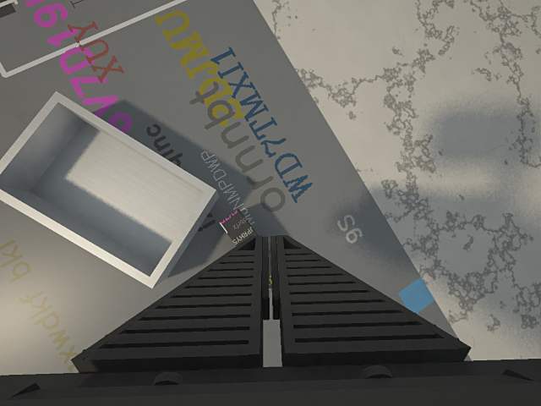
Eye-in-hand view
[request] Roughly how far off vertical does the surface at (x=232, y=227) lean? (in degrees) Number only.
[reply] 90
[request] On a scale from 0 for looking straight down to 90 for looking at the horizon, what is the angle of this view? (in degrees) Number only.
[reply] 9
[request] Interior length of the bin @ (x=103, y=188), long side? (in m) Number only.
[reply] 0.097
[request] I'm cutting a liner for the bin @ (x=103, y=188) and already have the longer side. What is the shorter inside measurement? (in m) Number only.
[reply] 0.056
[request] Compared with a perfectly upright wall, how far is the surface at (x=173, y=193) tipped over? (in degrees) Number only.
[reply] 90
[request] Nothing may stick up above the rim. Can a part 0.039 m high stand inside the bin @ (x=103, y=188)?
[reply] no
